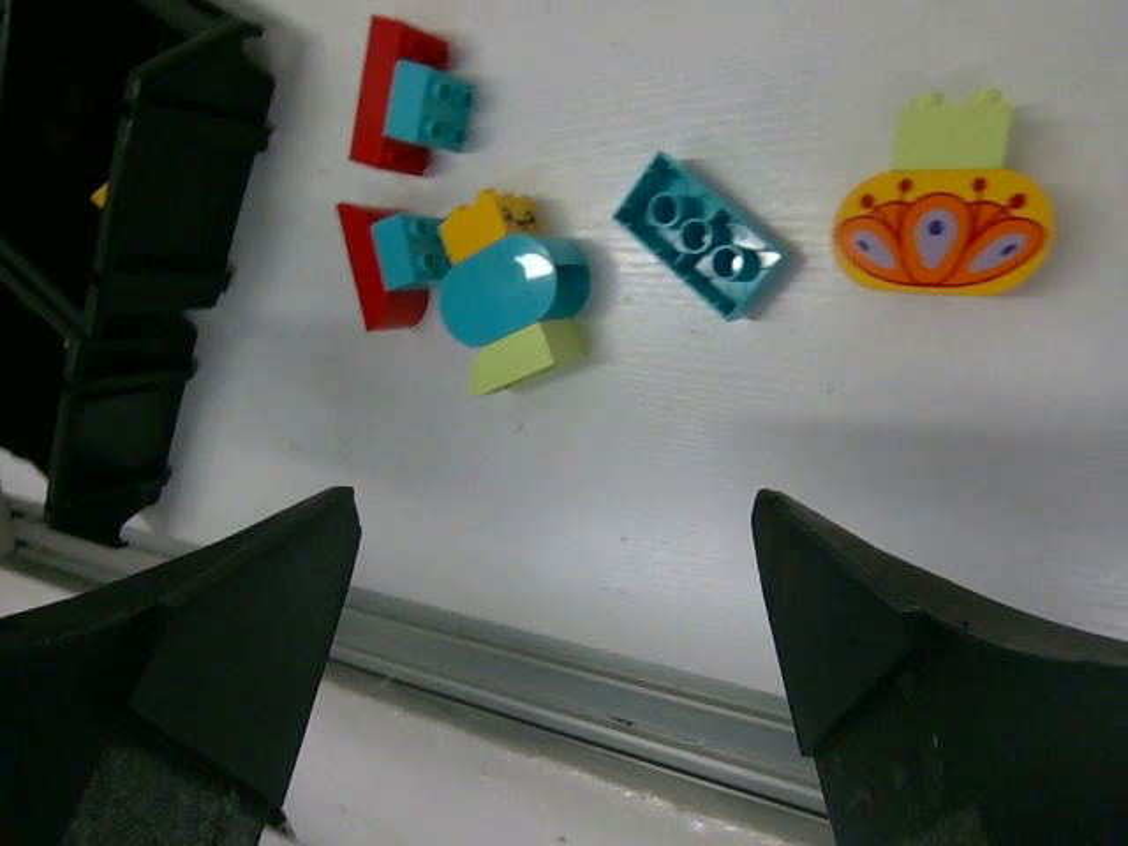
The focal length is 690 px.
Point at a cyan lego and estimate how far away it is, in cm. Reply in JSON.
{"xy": [714, 245], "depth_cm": 26.1}
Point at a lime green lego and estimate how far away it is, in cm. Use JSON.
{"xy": [942, 136], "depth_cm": 21.1}
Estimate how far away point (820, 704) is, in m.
0.107
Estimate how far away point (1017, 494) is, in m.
0.246
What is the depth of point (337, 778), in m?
0.447
